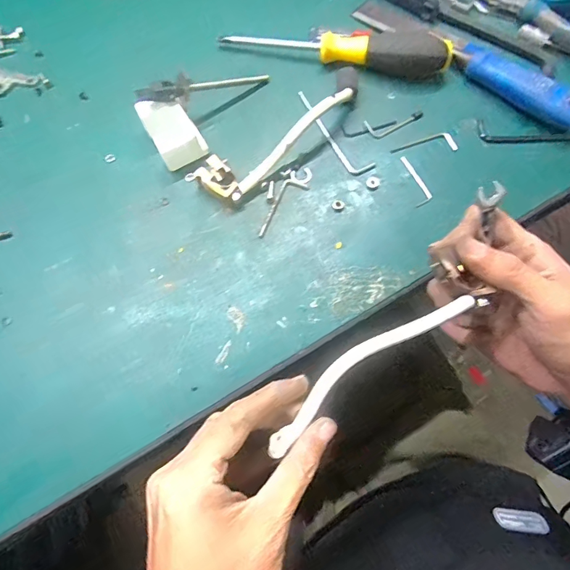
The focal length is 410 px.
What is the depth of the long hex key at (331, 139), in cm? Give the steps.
Opposite edges: (298, 92), (374, 168)
Actual size across the view ~ 9.2 cm
Size in pixels = sqrt((374 - 298)**2 + (168 - 92)**2) = 107 px
Distance from the camera = focal length * actual size / size in pixels = 410 * 9.2 / 107 = 35.3 cm
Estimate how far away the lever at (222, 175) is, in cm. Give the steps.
Opposite edges: (220, 199), (347, 86)
Actual size across the view ~ 14.0 cm
Size in pixels = sqrt((347 - 220)**2 + (199 - 86)**2) = 170 px
Distance from the camera = focal length * actual size / size in pixels = 410 * 14.0 / 170 = 33.8 cm
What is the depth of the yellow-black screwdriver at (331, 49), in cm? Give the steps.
Opposite edges: (221, 43), (451, 43)
Actual size across the view ~ 20.9 cm
Size in pixels = 451 - 221 = 230 px
Distance from the camera = focal length * actual size / size in pixels = 410 * 20.9 / 230 = 37.3 cm
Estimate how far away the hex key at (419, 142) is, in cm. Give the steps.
Opposite edges: (390, 150), (458, 148)
Actual size across the view ~ 5.8 cm
Size in pixels = sqrt((458 - 390)**2 + (150 - 148)**2) = 68 px
Distance from the camera = focal length * actual size / size in pixels = 410 * 5.8 / 68 = 35.0 cm
